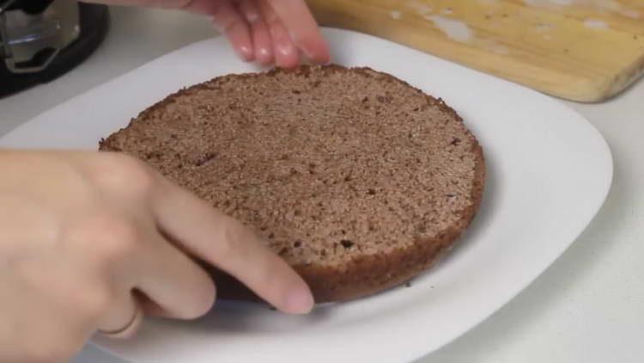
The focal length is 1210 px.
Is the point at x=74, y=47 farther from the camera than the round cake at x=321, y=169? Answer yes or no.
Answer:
Yes
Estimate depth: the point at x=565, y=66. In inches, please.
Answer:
About 28.6 inches
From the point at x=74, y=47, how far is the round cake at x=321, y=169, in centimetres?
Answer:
About 23.5 centimetres
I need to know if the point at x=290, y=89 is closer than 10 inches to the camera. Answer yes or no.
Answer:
No
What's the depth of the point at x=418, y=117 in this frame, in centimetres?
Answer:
About 64.2 centimetres
